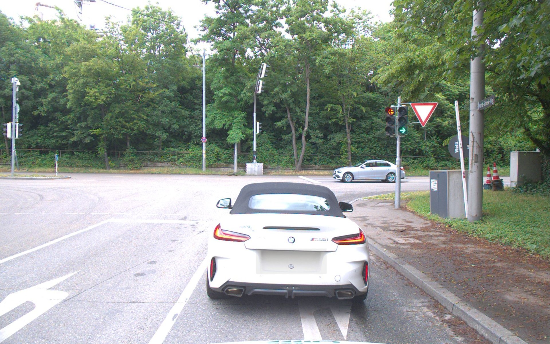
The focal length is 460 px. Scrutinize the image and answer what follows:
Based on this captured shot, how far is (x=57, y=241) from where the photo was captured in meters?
8.81

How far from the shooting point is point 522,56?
7659 millimetres

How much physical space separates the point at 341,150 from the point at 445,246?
32.0 meters

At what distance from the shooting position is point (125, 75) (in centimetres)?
3972

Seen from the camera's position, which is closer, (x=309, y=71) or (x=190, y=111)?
(x=309, y=71)

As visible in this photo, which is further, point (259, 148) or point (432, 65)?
point (259, 148)

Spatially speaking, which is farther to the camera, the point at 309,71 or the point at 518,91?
the point at 309,71

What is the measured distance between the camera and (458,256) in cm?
758

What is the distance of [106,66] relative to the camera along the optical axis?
35.6 m

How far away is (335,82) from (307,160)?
8656 mm

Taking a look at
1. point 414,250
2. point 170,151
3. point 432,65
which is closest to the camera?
point 414,250

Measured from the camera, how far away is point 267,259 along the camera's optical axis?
465 centimetres

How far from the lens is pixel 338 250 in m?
4.66

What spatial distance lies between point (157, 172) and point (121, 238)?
30323 millimetres

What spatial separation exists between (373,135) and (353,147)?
2496 millimetres

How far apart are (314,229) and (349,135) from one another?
36322 mm

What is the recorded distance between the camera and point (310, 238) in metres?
4.67

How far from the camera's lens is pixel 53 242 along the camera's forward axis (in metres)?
8.56

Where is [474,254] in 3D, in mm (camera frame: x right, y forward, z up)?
(3293, 7805, -1370)

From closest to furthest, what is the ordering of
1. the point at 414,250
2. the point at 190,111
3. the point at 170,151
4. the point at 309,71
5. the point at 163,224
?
the point at 414,250 < the point at 163,224 < the point at 309,71 < the point at 170,151 < the point at 190,111

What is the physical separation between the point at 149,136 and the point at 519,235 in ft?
118

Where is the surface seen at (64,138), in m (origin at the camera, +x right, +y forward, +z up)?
(-18.68, 40.16, 2.56)

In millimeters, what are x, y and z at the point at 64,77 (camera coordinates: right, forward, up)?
(-16981, 36547, 6907)
